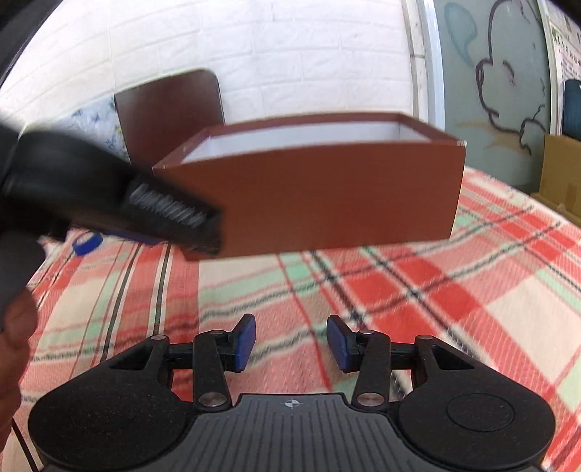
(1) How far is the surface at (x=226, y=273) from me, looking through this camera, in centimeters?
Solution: 22.5
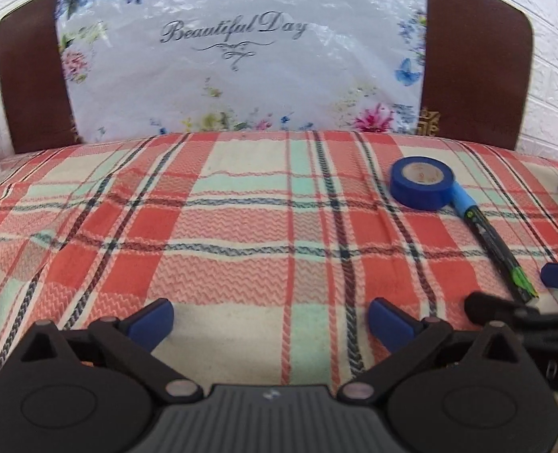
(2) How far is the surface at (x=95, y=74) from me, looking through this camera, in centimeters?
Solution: 27.9
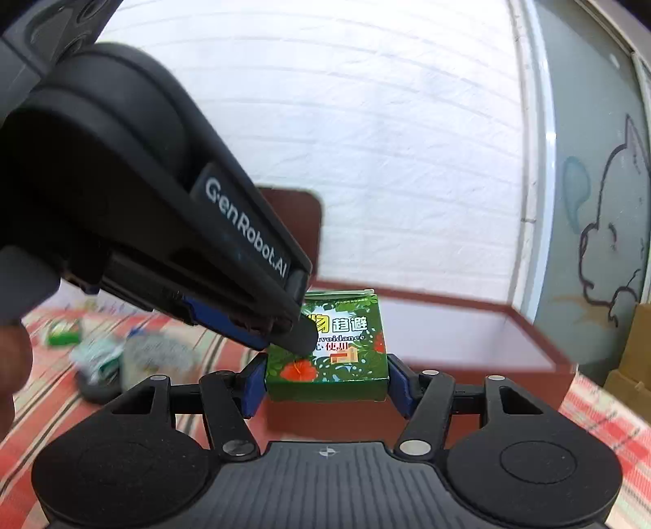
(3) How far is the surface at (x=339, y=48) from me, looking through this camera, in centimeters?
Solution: 56.2
